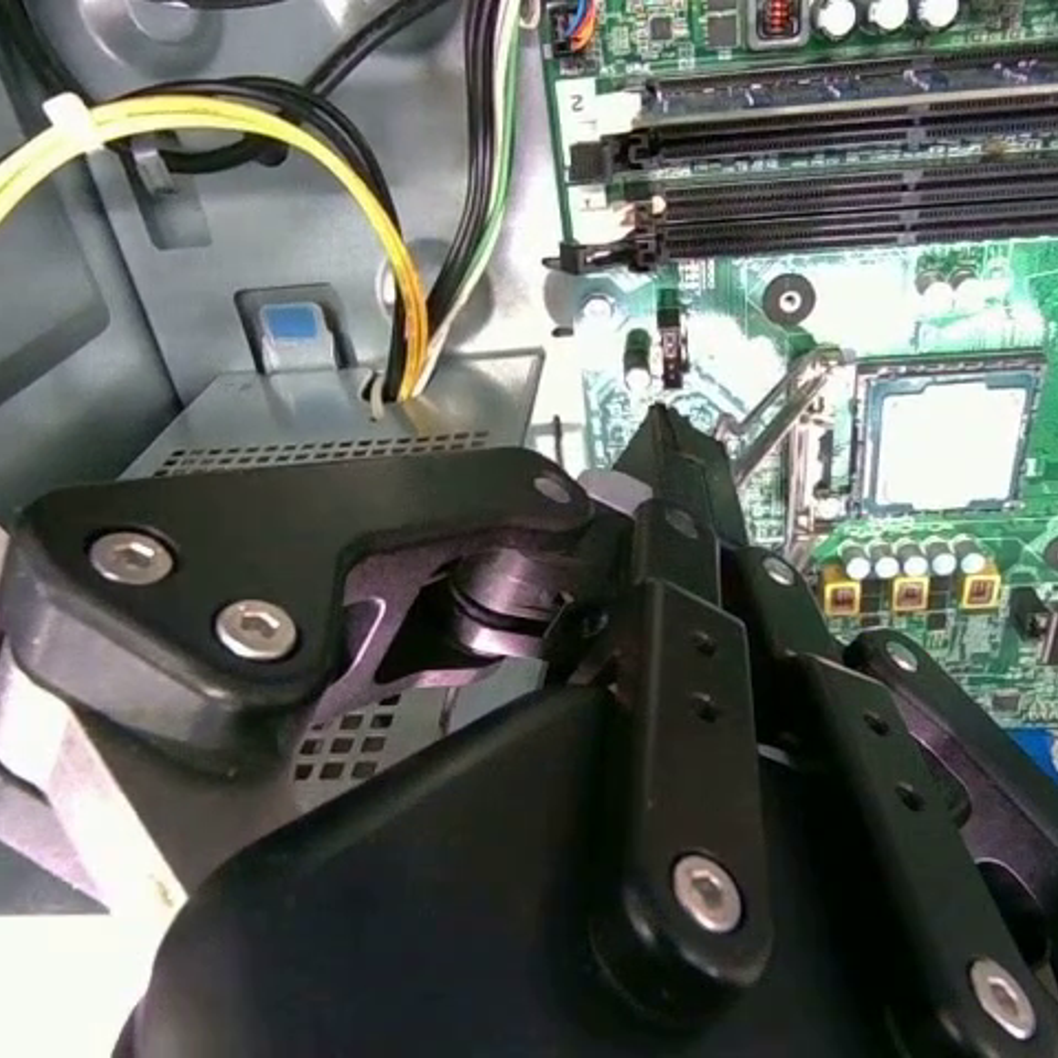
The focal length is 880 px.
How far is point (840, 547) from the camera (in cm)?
23.4
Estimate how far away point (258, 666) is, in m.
0.07
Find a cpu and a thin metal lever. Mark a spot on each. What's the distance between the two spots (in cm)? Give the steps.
Cpu: pixel (948, 439), depth ≈ 20.9 cm
Thin metal lever: pixel (776, 417), depth ≈ 21.3 cm
Gap across the image ≈ 4.1 cm
Depth gap = 21.3 - 20.9 = 0.4 cm
Straight-line distance = √(gap across the image² + depth gap²) = √(4.1² + 0.4²) = 4.1 cm
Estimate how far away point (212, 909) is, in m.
0.06
